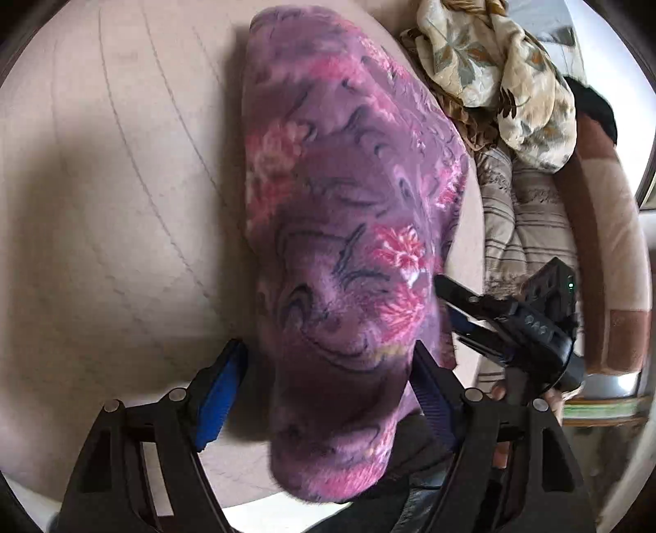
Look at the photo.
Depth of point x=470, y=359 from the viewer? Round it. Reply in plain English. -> That's 15 inches.
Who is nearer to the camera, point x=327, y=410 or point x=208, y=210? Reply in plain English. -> Point x=327, y=410 is closer to the camera.
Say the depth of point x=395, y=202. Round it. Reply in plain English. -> I'd estimate 3 inches.
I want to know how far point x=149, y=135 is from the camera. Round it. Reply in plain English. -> Roughly 3 inches.
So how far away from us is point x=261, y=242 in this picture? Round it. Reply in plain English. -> Roughly 4 inches.
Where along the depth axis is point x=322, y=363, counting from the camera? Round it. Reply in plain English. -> About 3 inches.
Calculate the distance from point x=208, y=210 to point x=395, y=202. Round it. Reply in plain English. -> approx 3 inches
